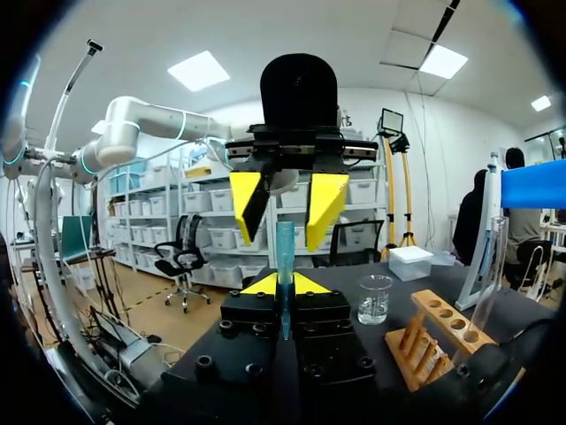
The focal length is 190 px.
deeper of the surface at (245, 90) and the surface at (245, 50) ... surface at (245, 90)
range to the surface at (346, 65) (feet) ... 5.5
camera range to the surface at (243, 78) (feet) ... 6.4
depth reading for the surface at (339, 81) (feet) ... 6.8
